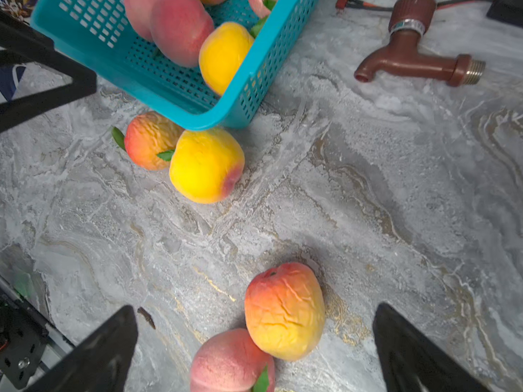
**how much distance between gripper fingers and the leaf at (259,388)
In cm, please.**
approx. 14.2 cm

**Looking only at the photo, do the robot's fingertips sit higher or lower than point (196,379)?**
higher

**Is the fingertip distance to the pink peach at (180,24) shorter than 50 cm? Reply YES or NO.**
YES

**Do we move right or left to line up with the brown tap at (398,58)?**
right

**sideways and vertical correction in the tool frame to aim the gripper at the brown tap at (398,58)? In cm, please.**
14.0 cm to the right, 8.3 cm up

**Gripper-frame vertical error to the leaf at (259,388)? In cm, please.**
13.6 cm down

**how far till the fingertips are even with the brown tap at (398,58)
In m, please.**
approx. 0.207 m

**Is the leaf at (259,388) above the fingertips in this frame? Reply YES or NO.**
NO

